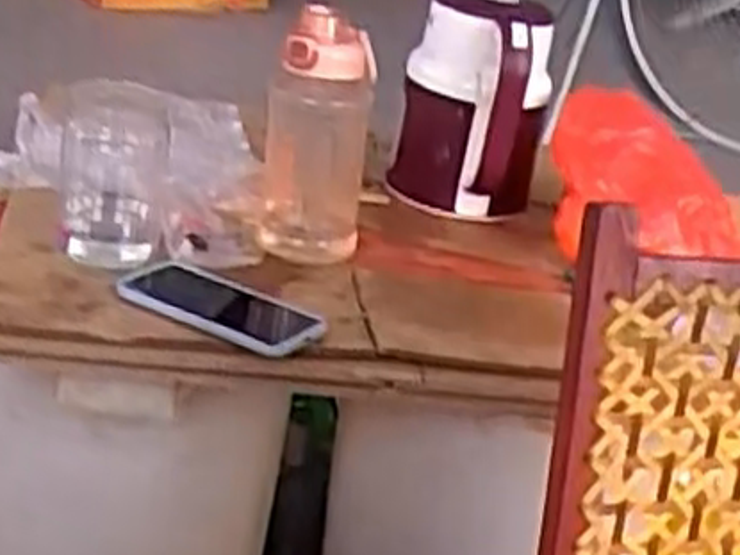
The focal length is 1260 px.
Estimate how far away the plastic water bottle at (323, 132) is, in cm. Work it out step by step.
Endpoints: (332, 6), (301, 263)
Physical size ~ 25.4 cm
Apparent size = sqrt((332 - 301)**2 + (263 - 6)**2) = 259 px
Depth = focal length * physical size / apparent size = 1260 * 25.4 / 259 = 123.6 cm
